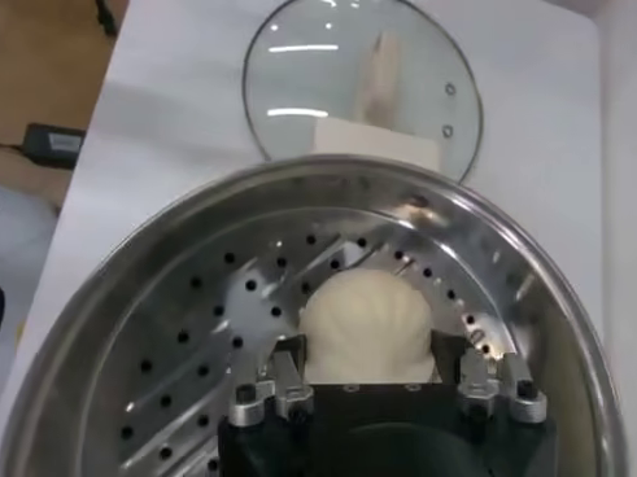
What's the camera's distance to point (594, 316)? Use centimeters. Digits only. 47.5
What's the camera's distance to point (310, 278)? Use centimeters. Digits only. 28.4
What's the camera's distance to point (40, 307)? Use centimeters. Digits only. 38.6
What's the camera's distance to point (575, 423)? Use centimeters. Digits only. 23.2
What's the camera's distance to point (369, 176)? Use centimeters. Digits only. 24.4
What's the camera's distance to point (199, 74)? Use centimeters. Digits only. 46.6
